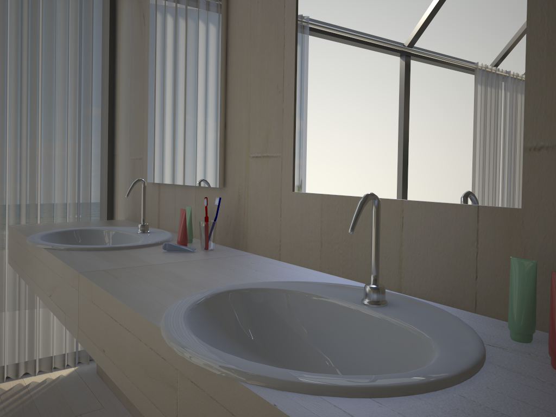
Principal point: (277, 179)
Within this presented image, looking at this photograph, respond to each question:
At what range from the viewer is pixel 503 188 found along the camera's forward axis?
882 millimetres

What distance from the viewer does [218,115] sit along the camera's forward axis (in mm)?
1671

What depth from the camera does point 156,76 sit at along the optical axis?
212 cm

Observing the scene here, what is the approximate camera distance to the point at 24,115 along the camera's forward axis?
2298mm

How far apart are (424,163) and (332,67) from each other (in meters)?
0.39

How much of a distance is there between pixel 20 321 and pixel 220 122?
149 cm

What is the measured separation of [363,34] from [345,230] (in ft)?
1.58

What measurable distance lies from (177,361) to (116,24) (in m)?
2.30

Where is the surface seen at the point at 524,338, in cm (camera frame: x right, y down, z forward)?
(39, 25, 76)

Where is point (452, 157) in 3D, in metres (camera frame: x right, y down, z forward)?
(0.35, -0.05, 0.97)

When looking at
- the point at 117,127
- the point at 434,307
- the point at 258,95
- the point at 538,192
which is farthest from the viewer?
the point at 117,127

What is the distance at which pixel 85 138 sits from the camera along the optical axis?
246 centimetres

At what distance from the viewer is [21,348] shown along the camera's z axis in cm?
231

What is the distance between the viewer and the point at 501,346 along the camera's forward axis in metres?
0.75

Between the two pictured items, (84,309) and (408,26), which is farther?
(84,309)

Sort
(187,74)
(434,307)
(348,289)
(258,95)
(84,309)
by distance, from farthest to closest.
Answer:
(187,74) → (258,95) → (84,309) → (348,289) → (434,307)

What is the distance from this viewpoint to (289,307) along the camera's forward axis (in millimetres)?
1024

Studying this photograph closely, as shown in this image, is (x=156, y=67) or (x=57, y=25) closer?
(x=156, y=67)

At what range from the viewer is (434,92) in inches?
39.4

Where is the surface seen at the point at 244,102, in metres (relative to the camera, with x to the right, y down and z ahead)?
(-0.11, -0.25, 1.58)

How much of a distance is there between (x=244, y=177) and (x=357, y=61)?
58 cm

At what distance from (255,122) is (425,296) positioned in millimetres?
772
